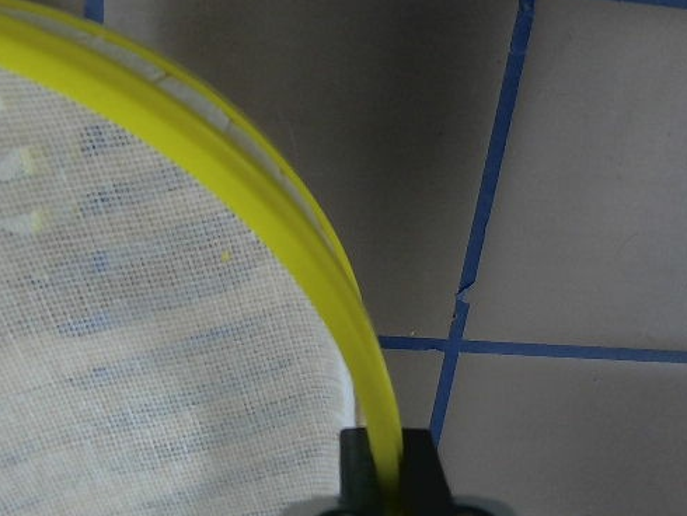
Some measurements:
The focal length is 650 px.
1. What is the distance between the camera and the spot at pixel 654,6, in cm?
About 36.8 centimetres.
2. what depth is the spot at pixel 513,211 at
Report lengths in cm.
Roughly 41.5 centimetres from the viewpoint.
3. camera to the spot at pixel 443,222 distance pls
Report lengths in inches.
Approximately 16.3 inches.
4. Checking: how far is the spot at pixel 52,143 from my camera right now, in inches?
Roughly 7.3 inches.
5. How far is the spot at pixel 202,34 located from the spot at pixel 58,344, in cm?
About 20.4 centimetres, straight-line.
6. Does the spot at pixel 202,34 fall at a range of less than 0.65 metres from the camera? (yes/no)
yes
